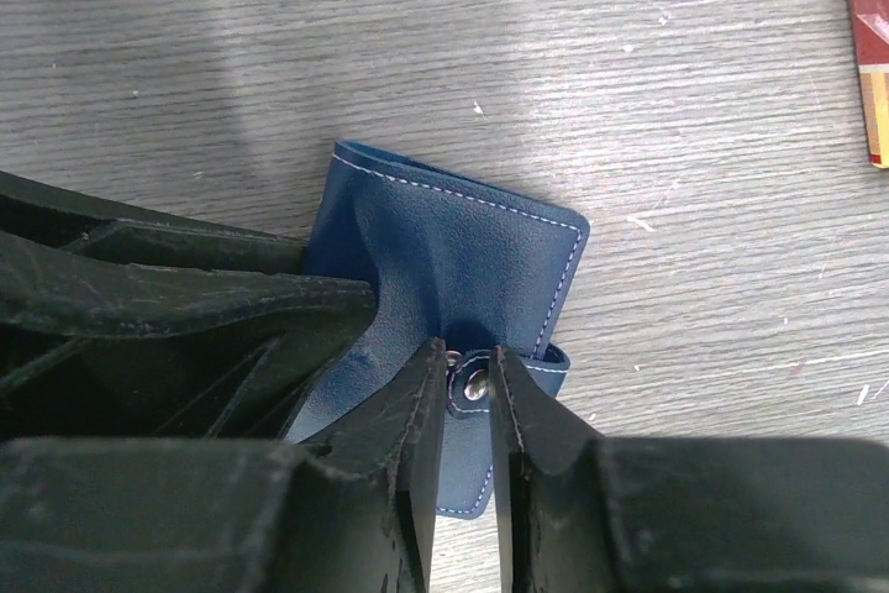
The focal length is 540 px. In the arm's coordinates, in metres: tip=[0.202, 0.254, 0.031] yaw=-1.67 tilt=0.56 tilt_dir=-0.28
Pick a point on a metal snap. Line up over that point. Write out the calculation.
Metal snap: at (475, 389)
Spot straight below the gripper: (465, 354)
Offset right in the image ≈ 0.003 m
Offset up in the image ≈ -0.012 m
Image right, in the arm's axes = (cos(yaw), sin(yaw)) = (cos(-1.67), sin(-1.67)) = (-0.099, -0.995)
Image up, in the arm's axes = (-sin(yaw), cos(yaw)) = (0.995, -0.099)
Move = offset right × image right + offset up × image up = 0.003 × (-0.099, -0.995) + (-0.012) × (0.995, -0.099) = (-0.012, -0.002) m
New position = tip + move = (0.202, 0.254) + (-0.012, -0.002) = (0.190, 0.252) m
Length of the move = √((-0.012)² + (-0.002)²) = 0.012 m
Lined up already (within 0.02 m)? 0.012 < 0.02, so yes
